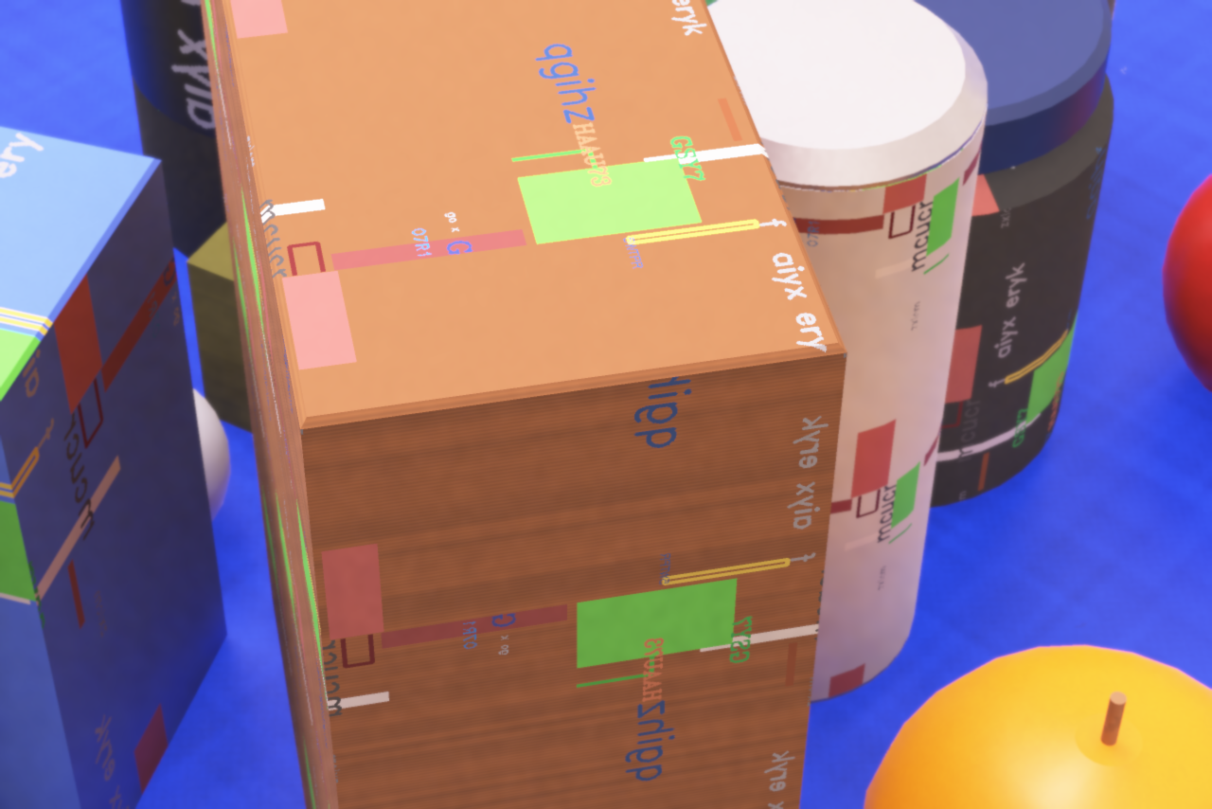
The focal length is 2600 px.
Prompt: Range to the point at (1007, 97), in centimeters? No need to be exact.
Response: 46

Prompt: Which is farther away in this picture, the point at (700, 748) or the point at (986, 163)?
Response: point at (986, 163)

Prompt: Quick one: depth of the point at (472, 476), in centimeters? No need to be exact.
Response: 27

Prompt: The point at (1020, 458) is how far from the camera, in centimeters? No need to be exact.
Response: 52

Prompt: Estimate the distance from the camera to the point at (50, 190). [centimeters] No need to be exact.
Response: 41

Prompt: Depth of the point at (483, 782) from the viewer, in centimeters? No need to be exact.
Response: 30

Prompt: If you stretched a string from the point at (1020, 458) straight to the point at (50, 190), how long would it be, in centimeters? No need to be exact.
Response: 21

